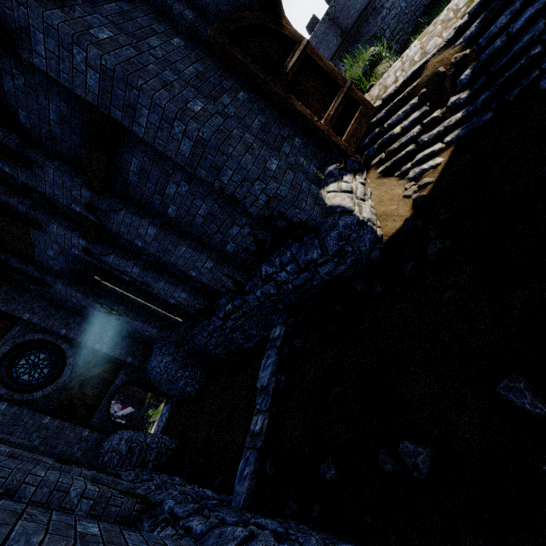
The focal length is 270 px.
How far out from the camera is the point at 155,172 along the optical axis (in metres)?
5.32

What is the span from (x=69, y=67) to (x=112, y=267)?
5.23 meters

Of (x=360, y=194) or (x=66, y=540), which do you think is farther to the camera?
(x=360, y=194)

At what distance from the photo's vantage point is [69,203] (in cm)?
620

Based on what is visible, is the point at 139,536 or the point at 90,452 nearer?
the point at 139,536

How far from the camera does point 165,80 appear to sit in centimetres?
416

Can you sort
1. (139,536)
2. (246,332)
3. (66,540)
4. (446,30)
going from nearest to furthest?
1. (66,540)
2. (139,536)
3. (446,30)
4. (246,332)

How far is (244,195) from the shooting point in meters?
4.86

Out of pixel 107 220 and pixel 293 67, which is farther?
pixel 107 220

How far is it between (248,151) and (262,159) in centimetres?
26

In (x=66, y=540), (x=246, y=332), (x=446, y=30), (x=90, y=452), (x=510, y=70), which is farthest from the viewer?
(x=90, y=452)

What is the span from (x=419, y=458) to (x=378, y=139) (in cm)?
618

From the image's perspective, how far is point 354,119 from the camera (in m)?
5.89

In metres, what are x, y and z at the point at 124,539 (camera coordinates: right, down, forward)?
(-1.14, 2.05, 2.10)

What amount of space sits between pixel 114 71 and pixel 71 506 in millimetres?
5983

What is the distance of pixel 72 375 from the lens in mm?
11578

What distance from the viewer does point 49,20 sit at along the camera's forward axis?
3500 millimetres

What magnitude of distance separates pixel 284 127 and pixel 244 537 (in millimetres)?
6830

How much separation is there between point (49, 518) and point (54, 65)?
17.6 ft

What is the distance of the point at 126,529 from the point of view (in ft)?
7.82

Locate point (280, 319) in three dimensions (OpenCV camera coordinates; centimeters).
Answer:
(17, 111, 653)

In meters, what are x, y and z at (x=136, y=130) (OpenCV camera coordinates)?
(-2.21, -2.29, 4.40)

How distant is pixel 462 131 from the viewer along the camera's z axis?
15.5 ft
